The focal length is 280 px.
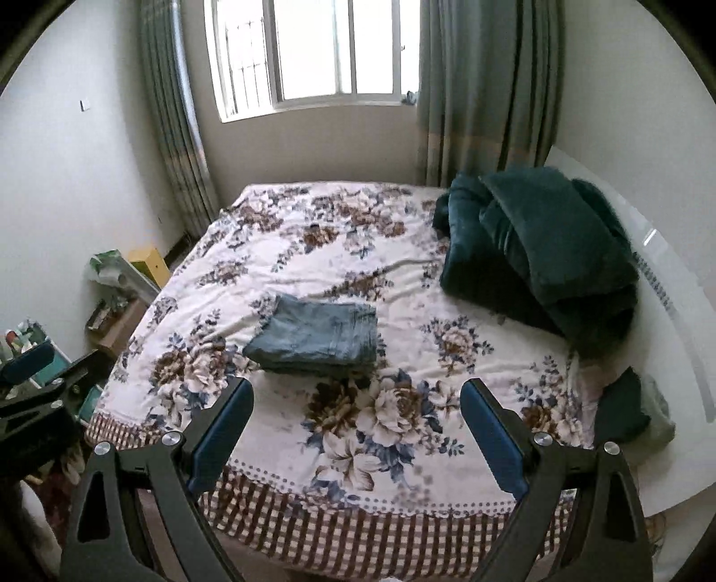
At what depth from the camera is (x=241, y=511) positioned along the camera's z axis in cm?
46.2

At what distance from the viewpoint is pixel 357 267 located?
103.4cm

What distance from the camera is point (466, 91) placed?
114.0 cm

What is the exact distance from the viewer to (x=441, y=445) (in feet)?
1.92

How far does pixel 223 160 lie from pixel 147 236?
852mm

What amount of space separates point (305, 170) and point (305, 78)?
0.71 metres

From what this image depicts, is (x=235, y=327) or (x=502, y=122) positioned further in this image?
(x=502, y=122)

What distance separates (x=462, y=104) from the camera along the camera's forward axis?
1.21 metres

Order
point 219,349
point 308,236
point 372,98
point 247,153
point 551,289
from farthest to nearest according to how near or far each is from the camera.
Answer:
1. point 247,153
2. point 372,98
3. point 308,236
4. point 219,349
5. point 551,289

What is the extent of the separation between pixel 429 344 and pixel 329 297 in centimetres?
37.0

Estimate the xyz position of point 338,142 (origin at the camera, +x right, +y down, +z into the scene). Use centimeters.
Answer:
(-10.6, -106.4, 159.2)

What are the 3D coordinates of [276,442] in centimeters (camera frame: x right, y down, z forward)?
(-19.3, 34.2, 59.9)

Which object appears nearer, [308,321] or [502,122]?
[308,321]

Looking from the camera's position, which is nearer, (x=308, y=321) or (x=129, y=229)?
(x=308, y=321)

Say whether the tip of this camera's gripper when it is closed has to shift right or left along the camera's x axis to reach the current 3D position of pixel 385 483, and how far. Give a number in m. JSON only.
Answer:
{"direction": "right", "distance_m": 0.067}

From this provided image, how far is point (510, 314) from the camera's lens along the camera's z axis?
0.84 metres

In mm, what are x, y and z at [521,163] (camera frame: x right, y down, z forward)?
(1056, -893, 1350)

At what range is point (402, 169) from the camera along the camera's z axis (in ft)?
5.45

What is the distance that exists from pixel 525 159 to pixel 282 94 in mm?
1691

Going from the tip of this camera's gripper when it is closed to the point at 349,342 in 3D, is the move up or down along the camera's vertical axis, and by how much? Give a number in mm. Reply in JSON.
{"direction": "down", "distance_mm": 58}

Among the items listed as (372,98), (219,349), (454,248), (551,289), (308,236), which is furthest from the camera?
(372,98)

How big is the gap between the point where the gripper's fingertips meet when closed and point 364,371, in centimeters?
63.2

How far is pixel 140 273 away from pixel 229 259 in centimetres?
85.0

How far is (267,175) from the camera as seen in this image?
1.83 m

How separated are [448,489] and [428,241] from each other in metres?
0.95

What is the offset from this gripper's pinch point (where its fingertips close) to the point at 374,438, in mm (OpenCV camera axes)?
(47, 288, 483)

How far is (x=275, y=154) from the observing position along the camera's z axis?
1.70m
